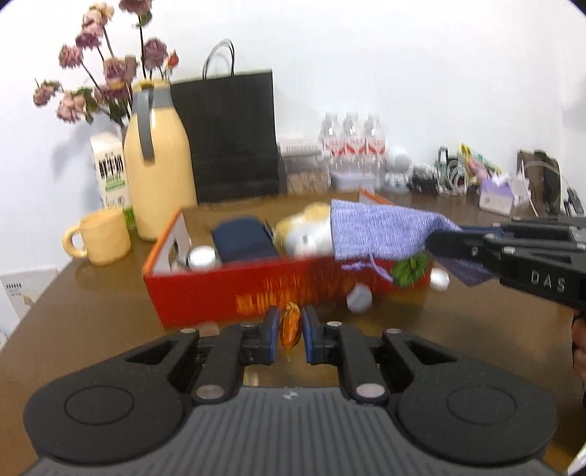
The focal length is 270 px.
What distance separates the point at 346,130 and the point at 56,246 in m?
1.02

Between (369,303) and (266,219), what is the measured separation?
0.25 m

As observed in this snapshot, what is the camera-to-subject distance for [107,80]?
0.38 metres

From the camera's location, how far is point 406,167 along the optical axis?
0.73m

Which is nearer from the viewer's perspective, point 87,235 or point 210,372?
point 210,372

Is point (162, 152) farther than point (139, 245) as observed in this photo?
No

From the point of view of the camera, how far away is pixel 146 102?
0.36 m

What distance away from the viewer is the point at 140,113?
362mm

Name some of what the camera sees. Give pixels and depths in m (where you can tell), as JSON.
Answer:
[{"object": "orange candy", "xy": [290, 328]}, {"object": "red box", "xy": [227, 293], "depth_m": 0.257}]

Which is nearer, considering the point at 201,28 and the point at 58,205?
the point at 201,28

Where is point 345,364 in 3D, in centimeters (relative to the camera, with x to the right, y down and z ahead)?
(1.6, 3.5, 7.4)

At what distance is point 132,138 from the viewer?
413mm

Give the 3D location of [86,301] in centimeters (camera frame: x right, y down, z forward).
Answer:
(-29.5, 8.1, 30.6)

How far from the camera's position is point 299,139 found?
689 millimetres

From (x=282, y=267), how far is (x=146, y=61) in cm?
51.4

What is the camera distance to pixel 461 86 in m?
0.69

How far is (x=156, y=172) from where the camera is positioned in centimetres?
44.0

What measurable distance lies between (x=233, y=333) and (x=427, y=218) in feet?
0.51
